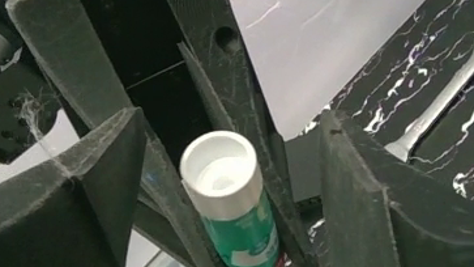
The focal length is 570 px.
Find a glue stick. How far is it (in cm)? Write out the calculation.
Location: (221, 173)
Edge pixels: (205, 226), (270, 209)
Apparent size = sqrt((270 - 205)**2 + (226 - 209)**2) = 67 px
True size ~ 1.8 cm
Distance from the camera = focal length * true size / apparent size = 570 * 1.8 / 67 = 15.3 cm
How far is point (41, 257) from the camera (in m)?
0.073
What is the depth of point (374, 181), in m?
0.093
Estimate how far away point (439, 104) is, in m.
0.644
